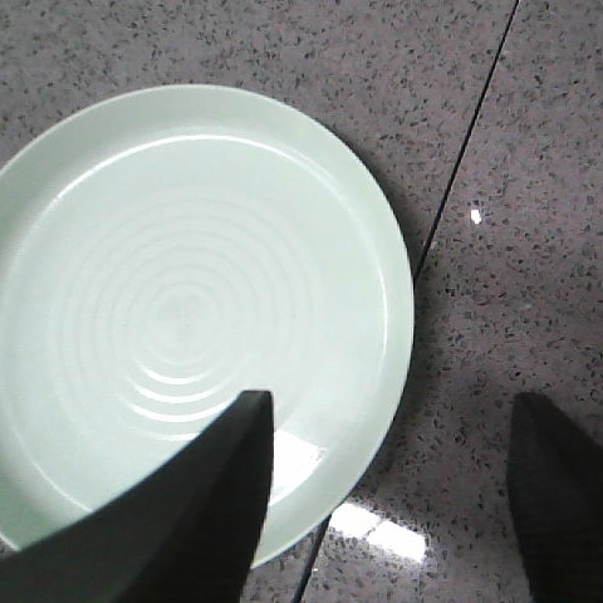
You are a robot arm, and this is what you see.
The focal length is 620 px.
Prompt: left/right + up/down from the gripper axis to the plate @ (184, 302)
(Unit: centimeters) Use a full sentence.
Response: The in-plane displacement from the gripper axis to the plate @ (184, 302) amounts to 7.9 cm left and 2.2 cm down.

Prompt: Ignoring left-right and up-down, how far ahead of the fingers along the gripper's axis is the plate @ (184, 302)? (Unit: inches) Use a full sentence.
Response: The approach-axis offset between the TCP and the plate @ (184, 302) is 4.7 in.

